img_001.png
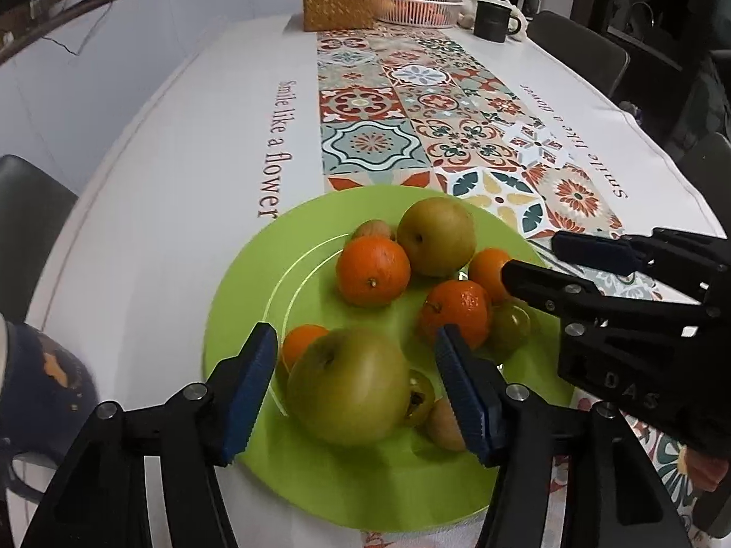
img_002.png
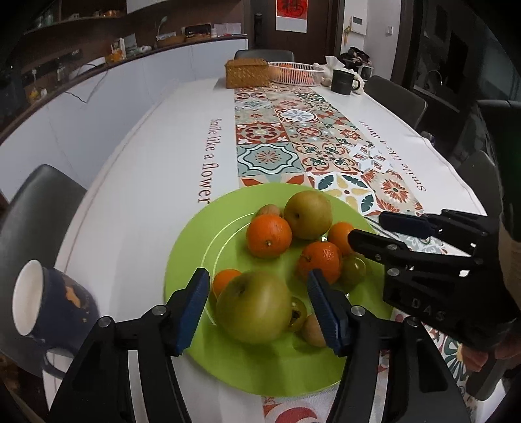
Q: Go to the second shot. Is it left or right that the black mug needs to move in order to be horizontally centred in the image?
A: Left.
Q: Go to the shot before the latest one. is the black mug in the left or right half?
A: Right.
